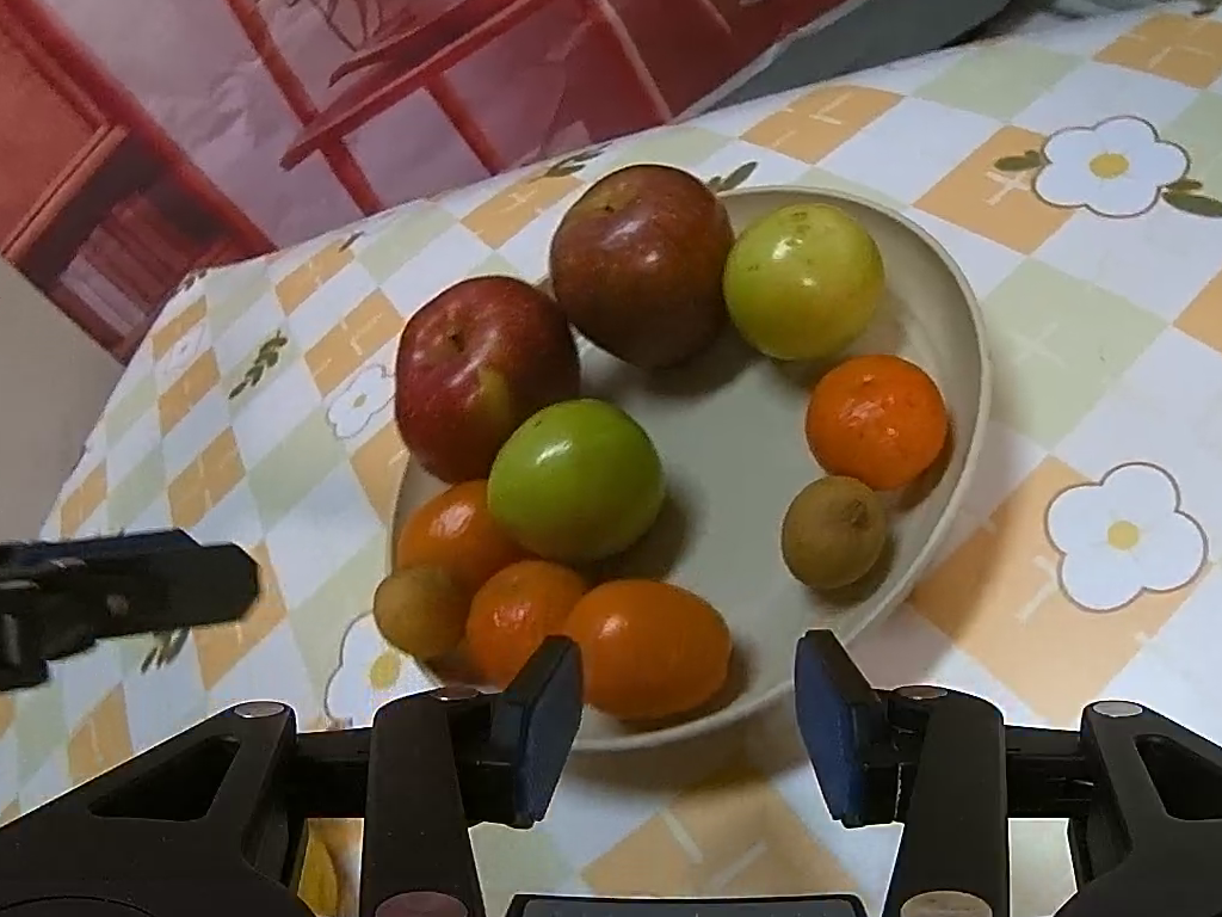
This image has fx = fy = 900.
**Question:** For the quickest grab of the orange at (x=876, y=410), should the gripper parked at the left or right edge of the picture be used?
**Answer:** Right

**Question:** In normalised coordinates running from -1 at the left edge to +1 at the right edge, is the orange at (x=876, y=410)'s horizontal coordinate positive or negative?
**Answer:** Positive

